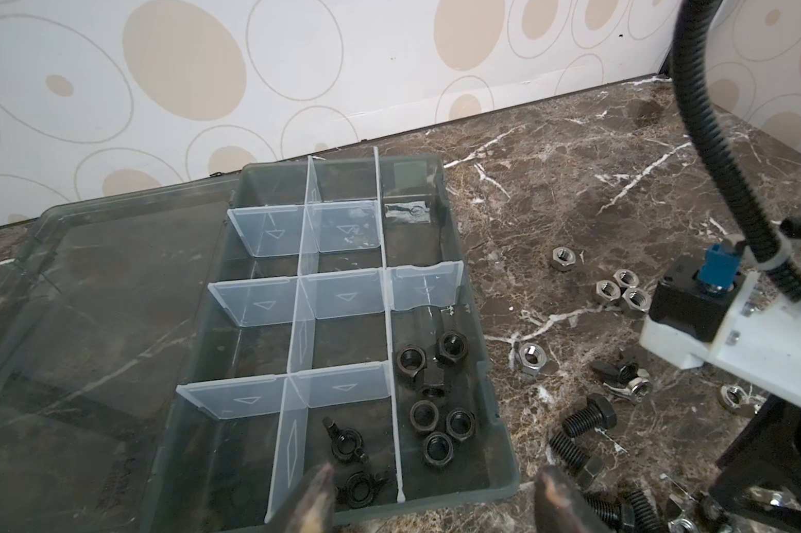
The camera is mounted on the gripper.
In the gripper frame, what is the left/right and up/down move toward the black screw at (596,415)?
4.6in to the right; 3.9in down

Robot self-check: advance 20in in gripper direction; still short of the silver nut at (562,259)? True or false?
false

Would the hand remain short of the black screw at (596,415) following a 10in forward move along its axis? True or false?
false

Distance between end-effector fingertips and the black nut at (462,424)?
6.2in

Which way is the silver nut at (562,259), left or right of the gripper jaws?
right

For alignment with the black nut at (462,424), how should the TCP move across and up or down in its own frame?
0.8in to the right; 4.1in down

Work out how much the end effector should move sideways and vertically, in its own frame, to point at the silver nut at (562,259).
5.1in to the right; 1.8in down

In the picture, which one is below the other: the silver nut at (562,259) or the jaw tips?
the jaw tips

